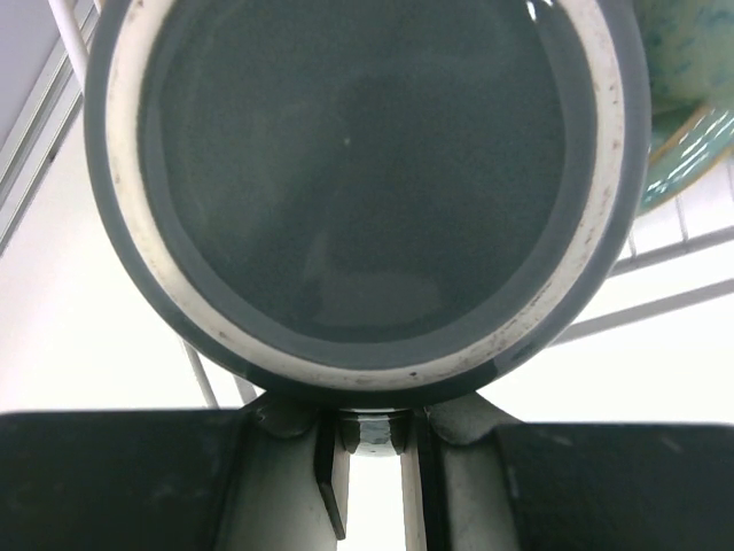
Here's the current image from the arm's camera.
Looking through the camera, the grey-blue cup at (367, 184) is about 7.2 centimeters away.
Of the surface at (341, 527) and the surface at (94, 351), the one farther from the camera is the surface at (94, 351).
The picture puts the surface at (233, 48) at a depth of 6.8 centimeters.
